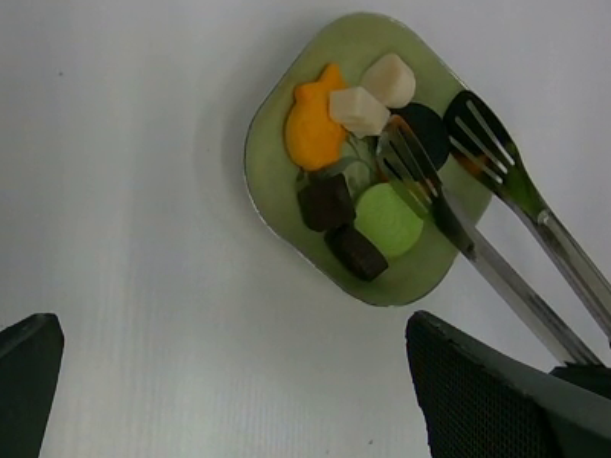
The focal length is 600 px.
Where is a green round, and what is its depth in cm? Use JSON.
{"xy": [388, 223], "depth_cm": 34.6}
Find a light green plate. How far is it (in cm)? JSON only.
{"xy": [355, 40], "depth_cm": 33.3}
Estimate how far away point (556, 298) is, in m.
0.408
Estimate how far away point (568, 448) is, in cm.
7.7
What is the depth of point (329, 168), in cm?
34.7
